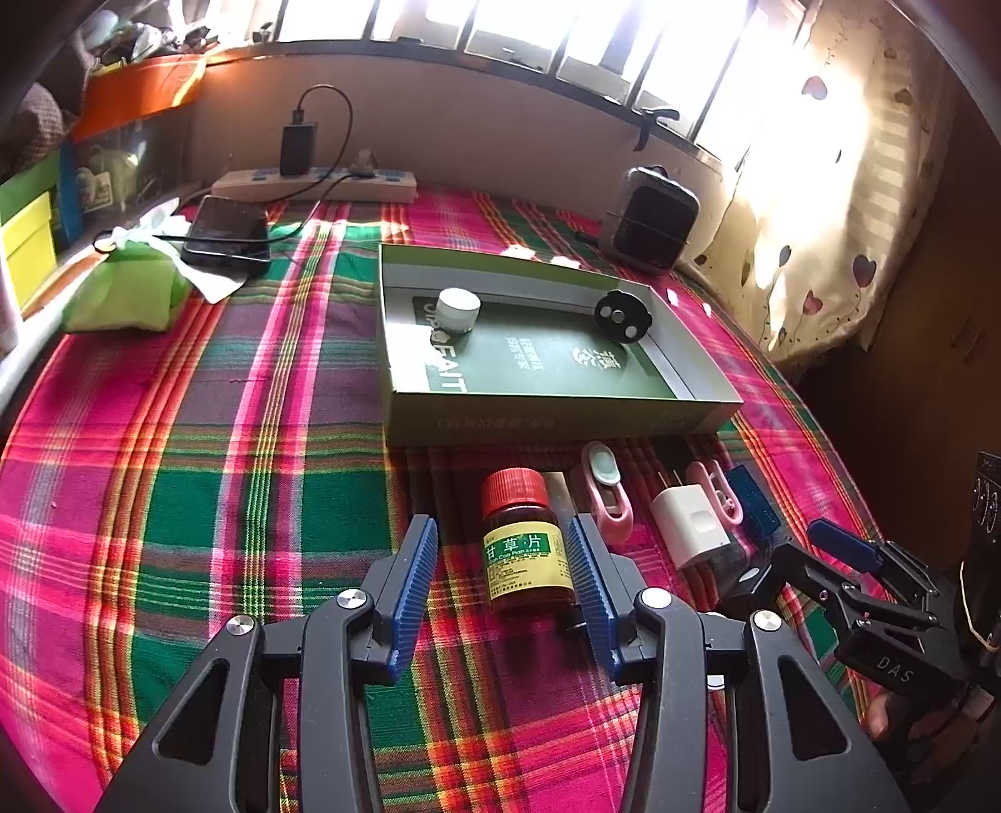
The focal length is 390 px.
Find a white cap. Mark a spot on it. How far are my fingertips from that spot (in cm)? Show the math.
Where the fingertips would meet: at (498, 525), depth ≈ 13.1 cm
White cap: at (457, 309), depth ≈ 23.0 cm
Ahead = object depth - fingertip depth = 23.0 - 13.1 = 9.9 cm
Right of the fingertips ≈ -2.6 cm
Down from the fingertips ≈ -10.6 cm
Straight-line distance = sqrt(ahead^2 + right^2 + down^2) = sqrt(9.9^2 + (-2.6)^2 + (-10.6)^2) = 14.7 cm
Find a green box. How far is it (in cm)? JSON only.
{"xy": [537, 371], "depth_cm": 24.2}
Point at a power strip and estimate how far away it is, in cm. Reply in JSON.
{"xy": [244, 184], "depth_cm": 30.4}
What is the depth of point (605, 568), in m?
0.088
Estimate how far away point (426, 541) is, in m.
0.105
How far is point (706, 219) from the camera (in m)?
0.579
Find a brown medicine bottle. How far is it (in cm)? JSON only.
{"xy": [526, 568], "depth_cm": 12.3}
